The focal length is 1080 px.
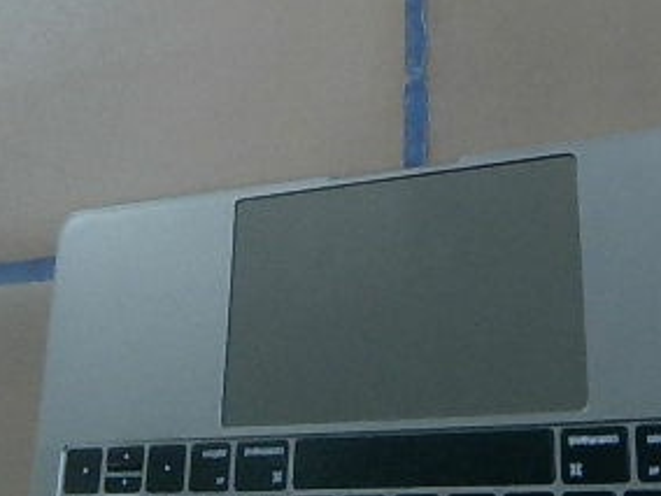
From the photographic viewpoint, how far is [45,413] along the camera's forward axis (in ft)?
1.460

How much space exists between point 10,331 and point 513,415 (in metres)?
0.228

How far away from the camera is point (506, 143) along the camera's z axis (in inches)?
14.99

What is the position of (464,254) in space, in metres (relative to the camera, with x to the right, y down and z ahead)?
(0.046, 0.003, 0.372)

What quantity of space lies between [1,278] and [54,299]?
0.039 metres

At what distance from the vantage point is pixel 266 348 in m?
0.402

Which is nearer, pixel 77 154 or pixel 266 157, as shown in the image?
pixel 266 157

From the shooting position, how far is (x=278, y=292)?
15.97 inches

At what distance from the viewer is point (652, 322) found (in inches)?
13.13

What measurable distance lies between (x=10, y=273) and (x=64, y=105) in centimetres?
7.7

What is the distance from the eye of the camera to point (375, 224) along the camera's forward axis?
39.2 centimetres

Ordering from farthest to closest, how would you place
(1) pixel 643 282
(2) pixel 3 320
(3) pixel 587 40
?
(2) pixel 3 320, (3) pixel 587 40, (1) pixel 643 282

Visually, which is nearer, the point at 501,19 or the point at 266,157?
the point at 501,19

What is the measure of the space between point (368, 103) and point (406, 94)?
0.016 m

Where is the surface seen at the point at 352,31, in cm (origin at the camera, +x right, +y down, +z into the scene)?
(0.9, -8.6, 42.5)

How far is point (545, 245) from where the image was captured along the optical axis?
358 mm

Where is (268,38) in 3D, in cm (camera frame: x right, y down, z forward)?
(-2.6, -8.7, 44.5)

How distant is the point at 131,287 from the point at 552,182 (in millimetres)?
176

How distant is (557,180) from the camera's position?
1.185 ft

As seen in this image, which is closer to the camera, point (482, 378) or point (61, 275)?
point (482, 378)

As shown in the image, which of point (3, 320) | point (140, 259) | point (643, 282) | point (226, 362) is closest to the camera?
point (643, 282)

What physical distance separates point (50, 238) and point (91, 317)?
49mm

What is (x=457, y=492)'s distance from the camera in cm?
35.3
